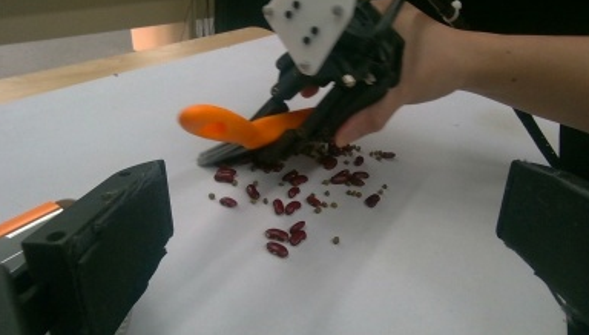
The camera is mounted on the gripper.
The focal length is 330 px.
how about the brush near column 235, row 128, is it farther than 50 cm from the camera No.
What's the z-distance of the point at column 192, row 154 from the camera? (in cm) 30.9 cm.
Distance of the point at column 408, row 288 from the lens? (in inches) 8.8 in.
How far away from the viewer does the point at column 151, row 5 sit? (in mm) 1560 mm.
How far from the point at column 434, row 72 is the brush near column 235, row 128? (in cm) 15.9 cm.
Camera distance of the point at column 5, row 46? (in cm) 125.4 cm.
